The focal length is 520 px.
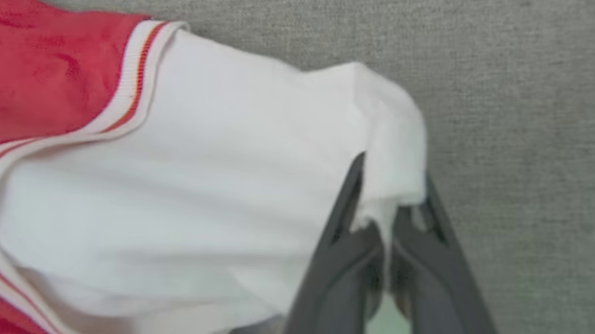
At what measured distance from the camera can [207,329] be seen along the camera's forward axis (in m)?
0.16

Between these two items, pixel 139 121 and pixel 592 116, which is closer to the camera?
pixel 592 116

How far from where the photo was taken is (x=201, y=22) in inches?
7.02

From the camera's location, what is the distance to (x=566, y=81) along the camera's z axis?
0.465 feet

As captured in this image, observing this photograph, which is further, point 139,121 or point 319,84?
point 139,121

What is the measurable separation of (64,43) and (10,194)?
54 millimetres

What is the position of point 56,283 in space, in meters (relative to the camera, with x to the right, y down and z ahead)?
(-0.072, 0.035, 0.168)

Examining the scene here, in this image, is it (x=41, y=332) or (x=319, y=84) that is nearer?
(x=319, y=84)

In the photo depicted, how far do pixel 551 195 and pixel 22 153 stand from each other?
161mm

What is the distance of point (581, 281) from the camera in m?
0.14

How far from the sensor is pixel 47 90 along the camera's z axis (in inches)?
7.34

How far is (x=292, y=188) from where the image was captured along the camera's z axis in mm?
147

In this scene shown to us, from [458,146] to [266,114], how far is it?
58 millimetres

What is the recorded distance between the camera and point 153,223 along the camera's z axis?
0.15 metres

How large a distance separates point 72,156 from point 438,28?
0.12 meters

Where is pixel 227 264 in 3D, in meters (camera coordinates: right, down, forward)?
(-0.020, 0.028, 0.153)

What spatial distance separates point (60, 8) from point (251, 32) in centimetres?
7.4

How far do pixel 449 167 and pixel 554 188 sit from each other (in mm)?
31

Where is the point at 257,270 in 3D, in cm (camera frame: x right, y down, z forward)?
(-1.1, 2.9, 15.0)

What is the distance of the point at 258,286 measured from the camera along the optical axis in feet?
0.49

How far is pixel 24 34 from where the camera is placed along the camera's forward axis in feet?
0.63
